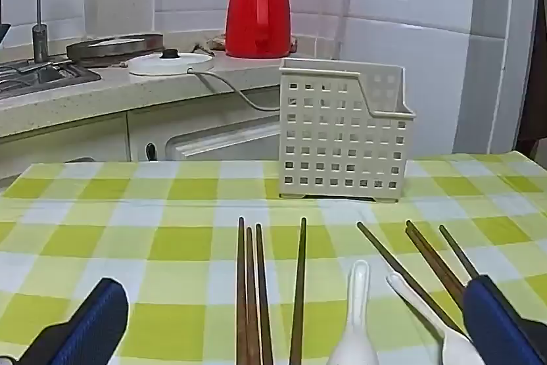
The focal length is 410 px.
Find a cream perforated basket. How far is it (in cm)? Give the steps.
Position in the image: (346, 120)
Edge pixels: (280, 127), (410, 132)
Size in the image = √((410 - 280)² + (132 - 127)²) = 130 px
Actual size ≈ 14.1 cm
Distance from the camera = focal length × actual size / size in the image = 410 × 14.1 / 130 = 44.5 cm
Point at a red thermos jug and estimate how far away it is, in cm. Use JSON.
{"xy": [258, 7], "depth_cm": 73.9}
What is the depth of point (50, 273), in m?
0.30
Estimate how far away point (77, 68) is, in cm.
67.4
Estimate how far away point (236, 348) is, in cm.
25.3
